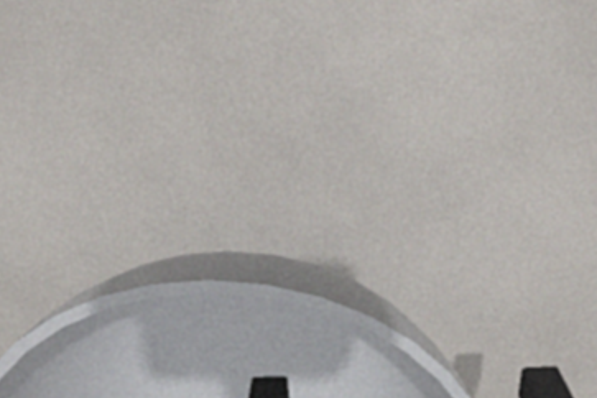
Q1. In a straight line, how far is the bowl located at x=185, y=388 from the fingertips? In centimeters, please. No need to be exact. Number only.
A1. 9

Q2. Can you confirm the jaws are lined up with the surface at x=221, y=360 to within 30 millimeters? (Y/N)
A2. N.

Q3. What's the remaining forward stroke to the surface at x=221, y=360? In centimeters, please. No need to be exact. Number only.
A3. 4

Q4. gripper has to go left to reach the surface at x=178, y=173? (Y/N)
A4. Y.

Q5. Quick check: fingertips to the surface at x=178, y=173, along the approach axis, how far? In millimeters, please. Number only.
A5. 45

